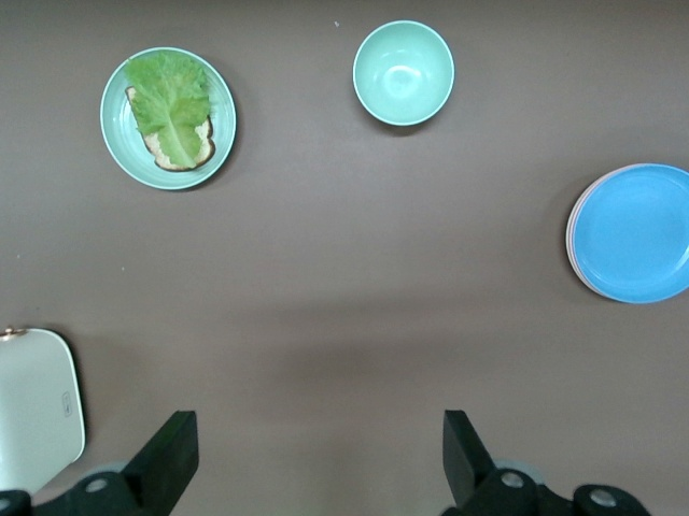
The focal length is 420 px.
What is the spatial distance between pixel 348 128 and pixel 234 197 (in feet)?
0.655

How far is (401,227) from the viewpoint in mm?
628

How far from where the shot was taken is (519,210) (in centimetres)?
61.9

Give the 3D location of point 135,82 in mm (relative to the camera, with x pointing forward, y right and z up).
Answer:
(580, -298, 253)

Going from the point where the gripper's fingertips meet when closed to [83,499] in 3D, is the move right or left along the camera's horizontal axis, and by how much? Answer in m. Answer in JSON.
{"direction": "left", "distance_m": 0.052}

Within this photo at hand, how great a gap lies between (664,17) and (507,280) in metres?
0.419

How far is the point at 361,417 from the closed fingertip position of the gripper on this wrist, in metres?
0.542

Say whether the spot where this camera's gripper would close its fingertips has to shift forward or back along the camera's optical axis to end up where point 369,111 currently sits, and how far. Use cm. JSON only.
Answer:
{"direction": "forward", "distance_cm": 39.7}

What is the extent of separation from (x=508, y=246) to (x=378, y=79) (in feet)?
1.019

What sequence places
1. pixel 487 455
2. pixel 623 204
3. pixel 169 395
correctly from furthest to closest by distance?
pixel 169 395 → pixel 623 204 → pixel 487 455

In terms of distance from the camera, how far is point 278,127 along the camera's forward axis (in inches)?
24.21

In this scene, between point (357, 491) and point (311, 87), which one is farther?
point (357, 491)

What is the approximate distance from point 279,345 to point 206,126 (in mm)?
348

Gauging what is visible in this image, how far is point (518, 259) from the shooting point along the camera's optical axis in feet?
2.063

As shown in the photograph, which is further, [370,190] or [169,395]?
[169,395]

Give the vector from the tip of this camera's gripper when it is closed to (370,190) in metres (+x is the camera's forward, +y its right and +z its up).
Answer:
(0.459, 0.045, 0.169)

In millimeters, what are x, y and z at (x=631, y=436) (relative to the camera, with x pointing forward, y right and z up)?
(660, 452, -279)

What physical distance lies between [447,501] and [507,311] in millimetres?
335

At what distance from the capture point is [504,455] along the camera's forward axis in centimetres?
67.2

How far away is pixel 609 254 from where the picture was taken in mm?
614

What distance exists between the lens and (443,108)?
0.603 meters

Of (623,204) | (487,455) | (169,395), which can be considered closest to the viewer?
(487,455)

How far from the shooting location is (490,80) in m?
0.595

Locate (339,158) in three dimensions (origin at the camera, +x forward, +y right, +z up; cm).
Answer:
(61.8, -1.2, 15.4)

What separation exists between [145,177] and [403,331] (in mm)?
451

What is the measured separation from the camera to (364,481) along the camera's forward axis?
0.687 metres

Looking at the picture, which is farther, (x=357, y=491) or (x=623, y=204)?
(x=357, y=491)
